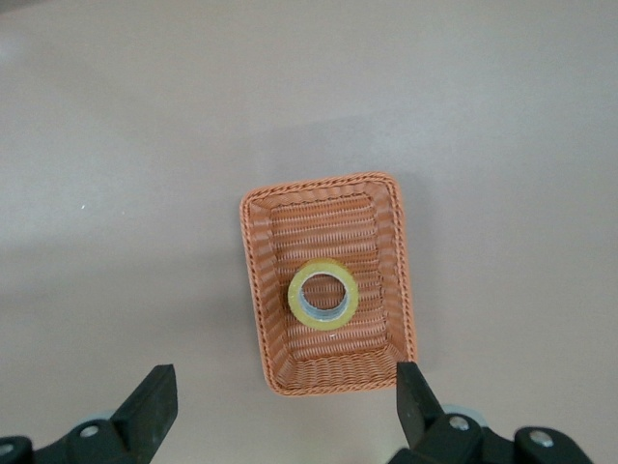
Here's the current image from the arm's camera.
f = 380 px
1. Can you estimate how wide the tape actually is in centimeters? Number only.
11.2
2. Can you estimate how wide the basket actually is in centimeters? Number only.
24.5
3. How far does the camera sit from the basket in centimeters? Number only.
61.3
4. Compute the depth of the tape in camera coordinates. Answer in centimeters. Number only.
60.9
